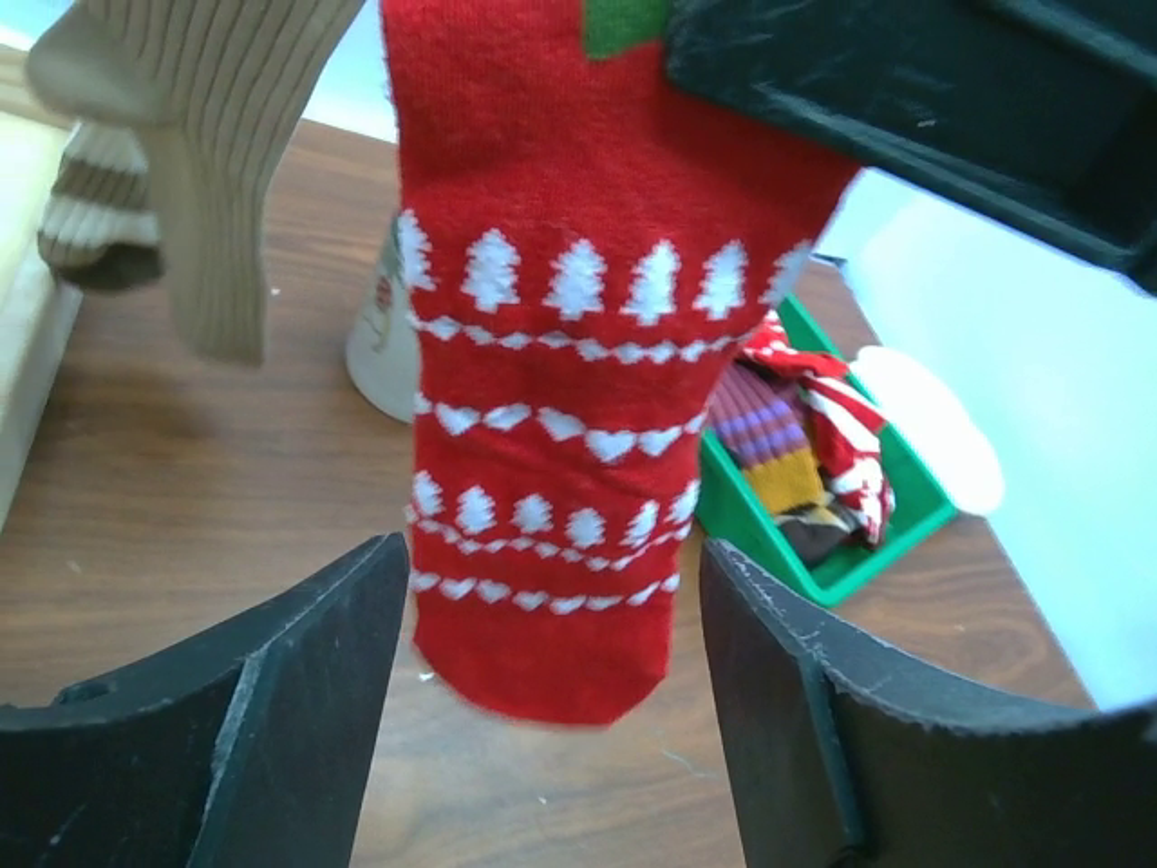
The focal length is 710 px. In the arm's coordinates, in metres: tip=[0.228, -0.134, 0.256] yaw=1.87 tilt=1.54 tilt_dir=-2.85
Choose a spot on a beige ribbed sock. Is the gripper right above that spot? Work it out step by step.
Beige ribbed sock: at (210, 80)
Spot straight below the gripper: (551, 556)
Gap right in the image ≈ -0.114 m
Gap up in the image ≈ 0.150 m
Image right, in the arm's axes = (cos(yaw), sin(yaw)) = (cos(1.87), sin(1.87)) = (-0.295, 0.956)
Image up, in the arm's axes = (-sin(yaw), cos(yaw)) = (-0.956, -0.295)
Move = gap right · image right + gap up · image up = -0.114 · (-0.295, 0.956) + 0.150 · (-0.956, -0.295) = (-0.110, -0.153) m
Goal = tip + move = (0.228, -0.134) + (-0.110, -0.153) = (0.118, -0.287) m
Distance to move = √((-0.110)² + (-0.153)²) = 0.188 m
Lined up (within 0.02 m)? 0.188 ≥ 0.02, so no
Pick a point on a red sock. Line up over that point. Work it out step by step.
Red sock: at (601, 221)
Spot straight below the gripper: (551, 556)
Gap right in the image ≈ -0.022 m (measured parallel to the ground, though from here the point appears right of the landing spot)
Gap up in the image ≈ 0.019 m
Image right, in the arm's axes = (cos(yaw), sin(yaw)) = (cos(1.87), sin(1.87)) = (-0.295, 0.956)
Image up, in the arm's axes = (-sin(yaw), cos(yaw)) = (-0.956, -0.295)
Move = gap right · image right + gap up · image up = -0.022 · (-0.295, 0.956) + 0.019 · (-0.956, -0.295) = (-0.012, -0.027) m
Goal = tip + move = (0.228, -0.134) + (-0.012, -0.027) = (0.216, -0.161) m
Distance to move = √((-0.012)² + (-0.027)²) = 0.030 m
Lined up before the move (within 0.02 m)? 0.030 ≥ 0.02, so no
